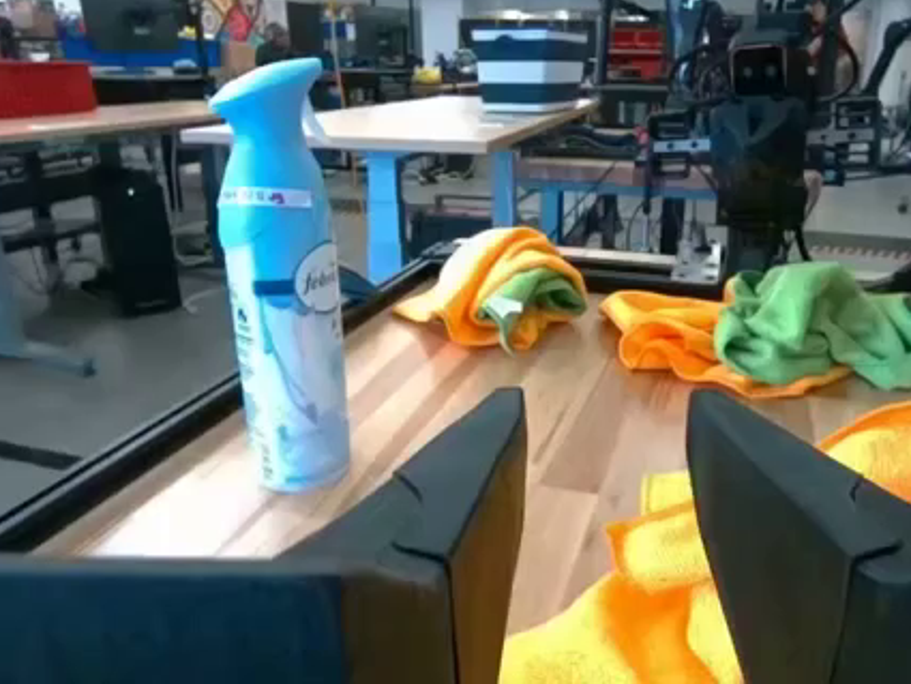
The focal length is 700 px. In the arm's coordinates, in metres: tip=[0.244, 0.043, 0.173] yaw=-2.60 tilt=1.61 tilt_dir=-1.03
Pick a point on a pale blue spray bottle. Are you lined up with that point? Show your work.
Pale blue spray bottle: pixel (279, 277)
Going straight down, the gripper lands: below the picture
Error right in the picture ≈ -0.154 m
Error up in the picture ≈ 0.256 m
Picture right, in the arm's axes = (cos(yaw), sin(yaw)) = (cos(-2.60), sin(-2.60)) = (-0.857, -0.516)
Picture up, in the arm's axes = (-sin(yaw), cos(yaw)) = (0.516, -0.857)
Move = error right × picture right + error up × picture up = -0.154 × (-0.857, -0.516) + 0.256 × (0.516, -0.857) = (0.264, -0.140) m
New position = tip + move = (0.244, 0.043) + (0.264, -0.140) = (0.508, -0.097) m
Distance to move = √(0.264² + (-0.140)²) = 0.299 m
Lined up (within 0.02 m)? 0.299 ≥ 0.02, so no
